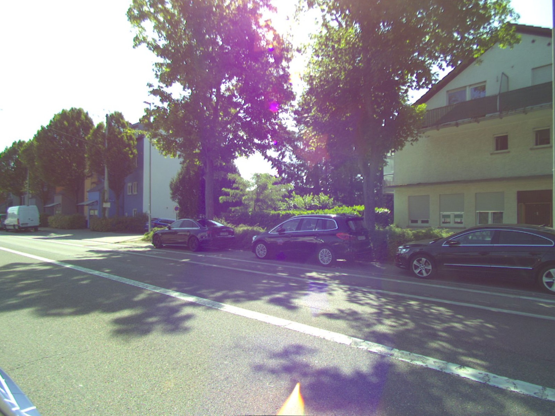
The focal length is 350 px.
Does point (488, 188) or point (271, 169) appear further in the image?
point (271, 169)

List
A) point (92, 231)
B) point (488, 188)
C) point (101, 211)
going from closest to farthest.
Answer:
1. point (488, 188)
2. point (92, 231)
3. point (101, 211)

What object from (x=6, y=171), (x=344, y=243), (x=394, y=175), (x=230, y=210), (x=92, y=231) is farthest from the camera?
(x=6, y=171)

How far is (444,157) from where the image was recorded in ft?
60.9

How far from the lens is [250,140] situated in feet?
63.1

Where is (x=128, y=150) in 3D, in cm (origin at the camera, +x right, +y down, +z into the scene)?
(-1371, -515, 3173)

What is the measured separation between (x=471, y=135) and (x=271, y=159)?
834 inches

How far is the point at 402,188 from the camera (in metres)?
19.5

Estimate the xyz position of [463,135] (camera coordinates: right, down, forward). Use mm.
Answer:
(9563, -3616, 17874)

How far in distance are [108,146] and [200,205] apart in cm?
1257

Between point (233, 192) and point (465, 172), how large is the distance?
45.3 feet

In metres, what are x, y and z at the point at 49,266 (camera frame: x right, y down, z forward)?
(-6.45, 1.60, 9.74)

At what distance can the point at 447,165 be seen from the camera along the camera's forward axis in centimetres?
1847

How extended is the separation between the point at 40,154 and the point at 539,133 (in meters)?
43.0

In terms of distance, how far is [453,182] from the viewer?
17.0 m

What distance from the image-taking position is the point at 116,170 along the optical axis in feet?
103

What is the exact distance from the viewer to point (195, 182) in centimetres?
2517

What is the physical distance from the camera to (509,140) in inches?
643

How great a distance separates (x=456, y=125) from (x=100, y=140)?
29801 millimetres

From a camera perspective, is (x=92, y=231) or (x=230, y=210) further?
(x=92, y=231)

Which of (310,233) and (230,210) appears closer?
(310,233)

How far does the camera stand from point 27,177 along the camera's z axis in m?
45.8

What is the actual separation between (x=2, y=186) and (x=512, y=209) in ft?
207
